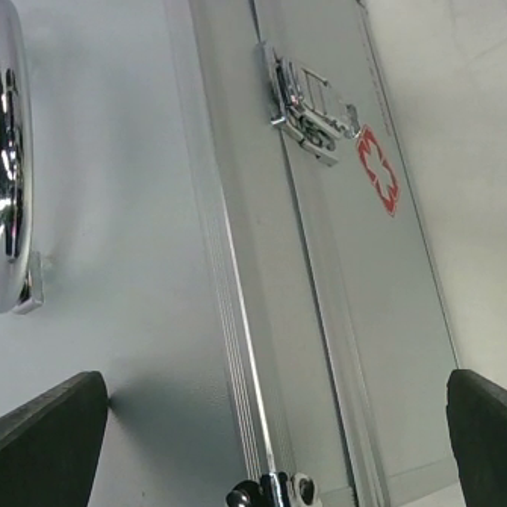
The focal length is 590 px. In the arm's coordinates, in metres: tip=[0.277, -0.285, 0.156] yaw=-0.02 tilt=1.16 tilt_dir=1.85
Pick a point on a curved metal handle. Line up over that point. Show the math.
Curved metal handle: pixel (12, 289)
Where the gripper would land: (273, 383)
Offset right in the picture ≈ -0.066 m
Offset up in the picture ≈ 0.027 m
Picture right, in the arm's axes = (cos(yaw), sin(yaw)) = (cos(-0.02), sin(-0.02)) = (1.000, -0.020)
Picture up, in the arm's axes = (-sin(yaw), cos(yaw)) = (0.020, 1.000)
Move = offset right * picture right + offset up * picture up = -0.066 * (1.000, -0.020) + 0.027 * (0.020, 1.000) = (-0.065, 0.028) m
Target = tip + move = (0.277, -0.285) + (-0.065, 0.028) = (0.212, -0.257) m
Distance to move = sqrt((-0.065)^2 + 0.028^2) = 0.071 m
Already lined up (within 0.02 m)? 0.071 >= 0.02, so no
